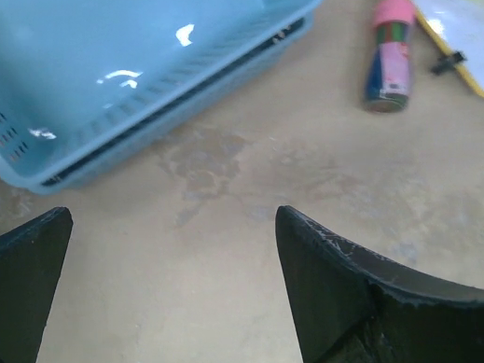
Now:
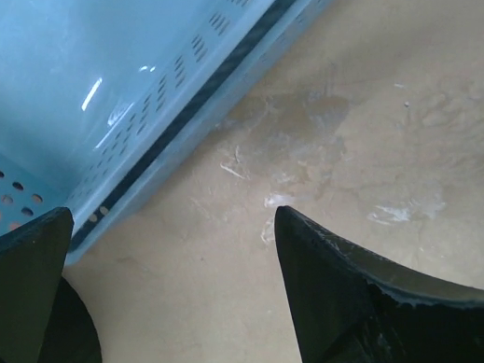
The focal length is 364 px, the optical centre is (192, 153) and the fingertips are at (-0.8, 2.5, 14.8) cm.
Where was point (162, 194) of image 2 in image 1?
[104, 179]
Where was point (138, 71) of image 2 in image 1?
[122, 86]
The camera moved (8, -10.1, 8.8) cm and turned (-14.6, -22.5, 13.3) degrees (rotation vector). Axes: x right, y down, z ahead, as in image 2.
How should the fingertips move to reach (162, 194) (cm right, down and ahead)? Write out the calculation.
Same point in image 1: (104, 179)
Lens distortion: small
With the camera's turn undone = (104, 179) rotated by (14.6, 22.5, -13.3) degrees = (246, 88)
Parallax in y = 88 - 194 = -106 px
Pixels from centre = 88 - 153 = -65 px
Depth = (focal length * move down - pixels from centre * move ahead) / parallax = (364 * (-10.1) - (-65) * 8.8) / (-106) = (-3676.4 - (-572)) / (-106) = -3104.4 / (-106) = 29.3 cm
Right of the camera = (x - centre x) * depth / focal length = (162 - 192) * 29.3 / 364 = -2.4 cm
Down from the camera = (y - centre y) * depth / focal length = (194 - 153) * 29.3 / 364 = 3.3 cm
From the fingertips = (right, down, depth) - fingertips = (-2.4, 3.3, 29.3) - (-0.8, 2.5, 14.8) = (-1.6, 0.8, 14.5) cm
Between the fingers? no
